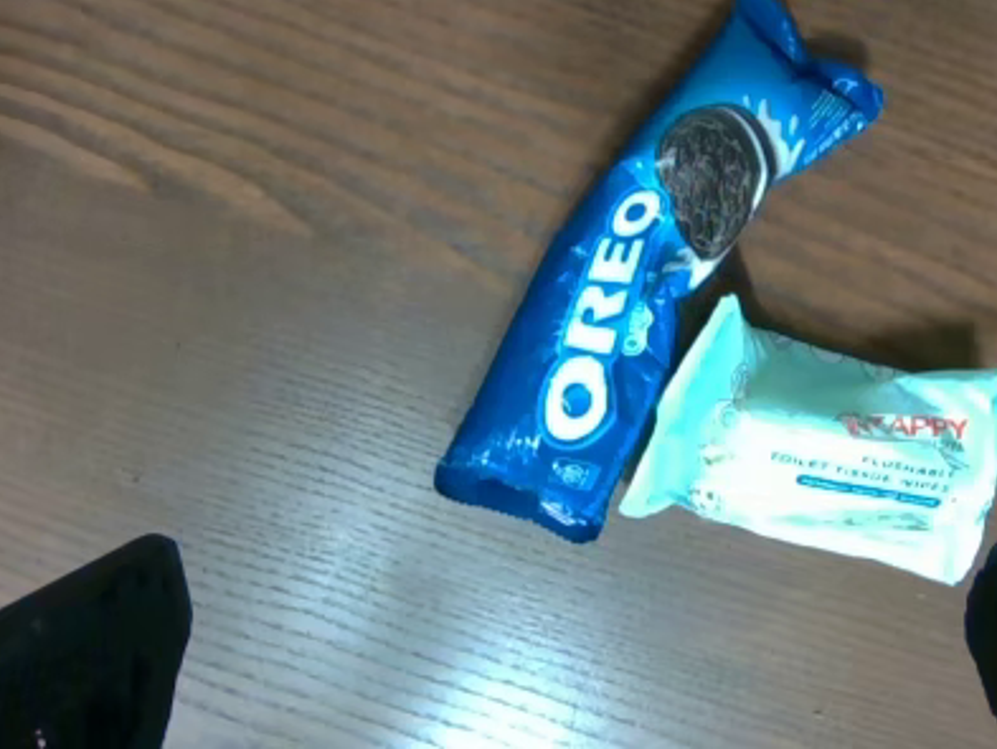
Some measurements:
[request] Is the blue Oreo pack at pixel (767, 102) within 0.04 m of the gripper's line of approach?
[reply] No
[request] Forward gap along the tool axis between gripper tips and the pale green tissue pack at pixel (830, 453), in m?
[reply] 0.143 m
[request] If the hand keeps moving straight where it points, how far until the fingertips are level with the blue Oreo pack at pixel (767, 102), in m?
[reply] 0.191 m
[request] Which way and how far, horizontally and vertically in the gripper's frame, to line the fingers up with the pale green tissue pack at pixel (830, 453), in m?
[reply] Right 0.082 m; down 0.089 m
